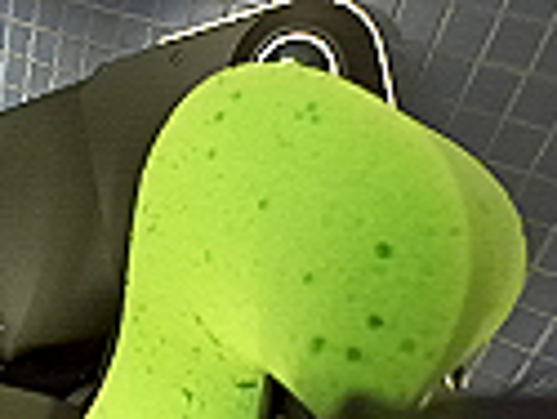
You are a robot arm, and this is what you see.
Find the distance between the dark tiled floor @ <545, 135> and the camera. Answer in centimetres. Its depth is about 48.3 centimetres.
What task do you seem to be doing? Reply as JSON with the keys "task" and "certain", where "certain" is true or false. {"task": "possibly holding or handling a rounded yellow-green object", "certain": false}
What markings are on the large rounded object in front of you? Scattered dark green specks
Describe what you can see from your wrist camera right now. A bright yellow-green, rounded object with darker green specks fills much of the view. Dark gripper-like parts sit behind it and along the bottom edge, including one with a ring-shaped detail at the top. In the background is a dark grey surface with a grid of lighter lines.
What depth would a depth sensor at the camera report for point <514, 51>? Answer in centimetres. Roughly 47.2 centimetres from the viewpoint.
